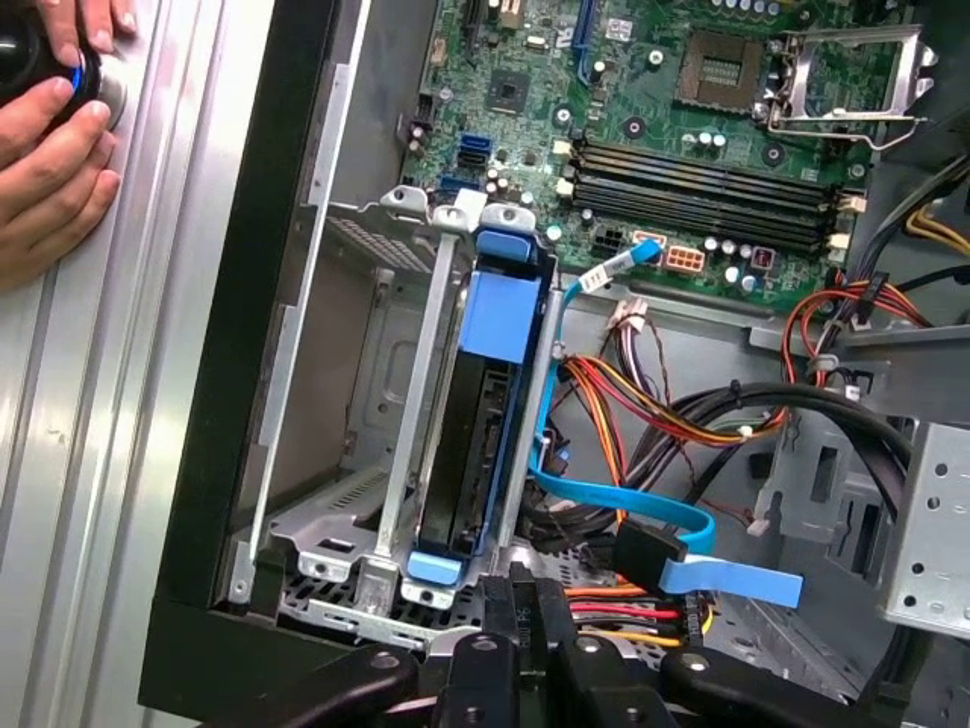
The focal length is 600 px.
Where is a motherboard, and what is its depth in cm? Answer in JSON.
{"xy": [611, 117], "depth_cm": 32.4}
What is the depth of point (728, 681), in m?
0.099
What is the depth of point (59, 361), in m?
0.372
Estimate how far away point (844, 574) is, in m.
0.257
